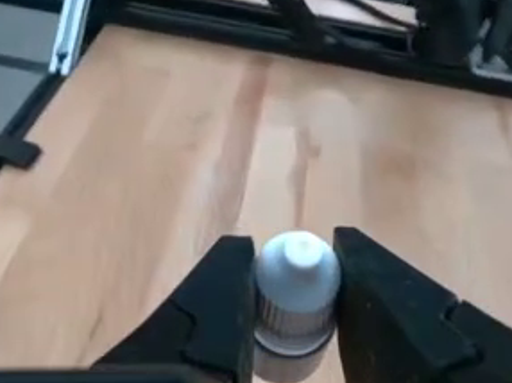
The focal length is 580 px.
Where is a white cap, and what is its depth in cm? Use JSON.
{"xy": [294, 265], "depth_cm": 9.3}
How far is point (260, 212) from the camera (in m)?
0.438
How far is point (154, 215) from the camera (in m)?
0.422
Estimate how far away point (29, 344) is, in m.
0.333
